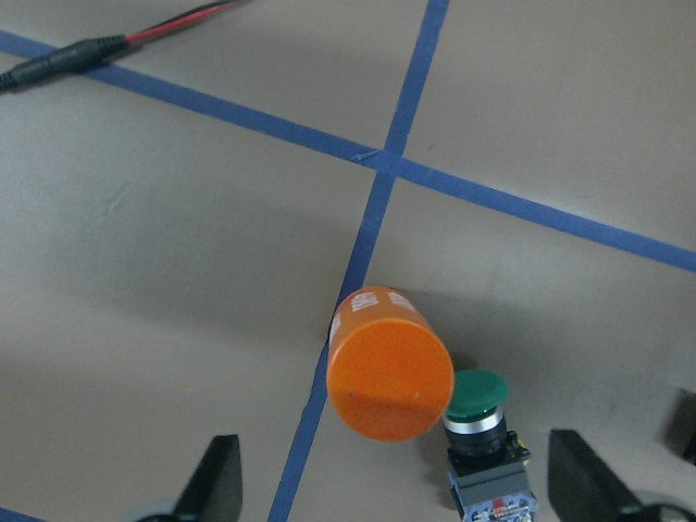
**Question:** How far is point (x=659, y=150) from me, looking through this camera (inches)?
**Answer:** The z-distance from the camera to point (x=659, y=150) is 10.0 inches.

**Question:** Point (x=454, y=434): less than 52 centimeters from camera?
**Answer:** yes

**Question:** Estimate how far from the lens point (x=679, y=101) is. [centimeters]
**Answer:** Point (x=679, y=101) lies at roughly 25.3 centimeters from the camera.

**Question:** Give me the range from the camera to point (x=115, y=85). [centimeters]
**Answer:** Point (x=115, y=85) has a depth from the camera of 24.8 centimeters.

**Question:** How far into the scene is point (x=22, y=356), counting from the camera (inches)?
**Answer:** Seen from the camera, point (x=22, y=356) lies at a depth of 10.2 inches.

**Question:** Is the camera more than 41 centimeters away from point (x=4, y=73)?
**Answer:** no

